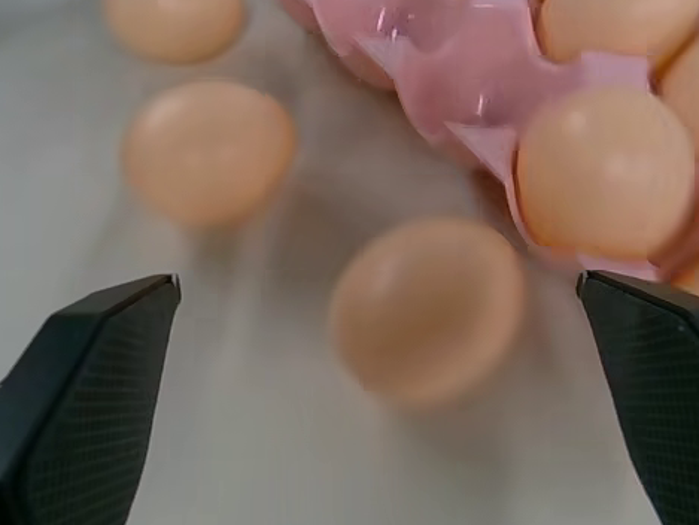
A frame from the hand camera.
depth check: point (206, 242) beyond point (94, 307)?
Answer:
yes
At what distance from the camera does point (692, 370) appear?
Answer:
The depth is 7.0 centimeters.
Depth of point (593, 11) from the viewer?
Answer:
The depth is 16.2 centimeters.
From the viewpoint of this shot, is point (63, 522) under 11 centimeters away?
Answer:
yes
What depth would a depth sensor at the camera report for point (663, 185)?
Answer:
The depth is 13.1 centimeters.
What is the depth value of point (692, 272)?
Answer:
Somewhere near 13.3 centimeters.
